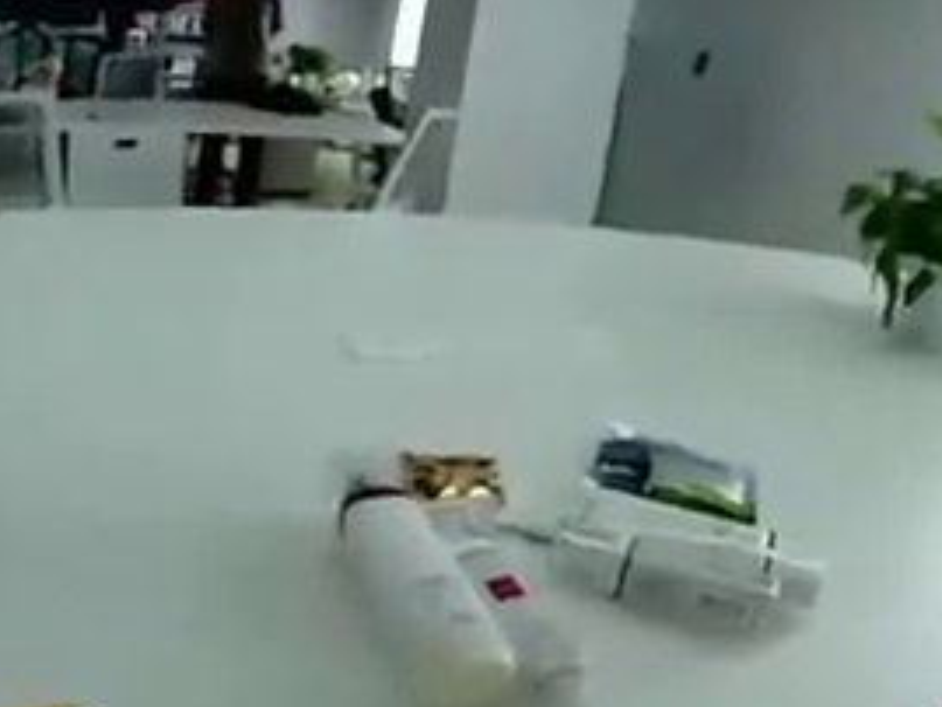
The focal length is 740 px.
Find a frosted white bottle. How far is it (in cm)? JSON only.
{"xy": [456, 659], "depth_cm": 28.2}
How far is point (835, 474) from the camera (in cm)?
56.1
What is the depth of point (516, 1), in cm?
270.6
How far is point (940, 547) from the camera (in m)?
0.474
